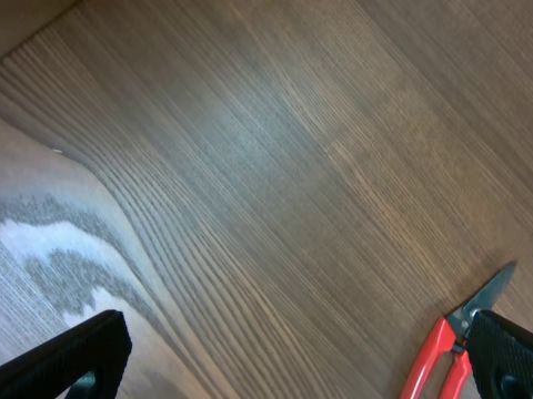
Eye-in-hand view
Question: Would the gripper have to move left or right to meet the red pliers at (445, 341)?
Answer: It's right for the red pliers at (445, 341).

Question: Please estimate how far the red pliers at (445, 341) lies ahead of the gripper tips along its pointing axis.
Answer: Still 151 mm.

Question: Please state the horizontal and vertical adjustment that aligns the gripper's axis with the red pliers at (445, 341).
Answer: It's 123 mm to the right and 171 mm down.

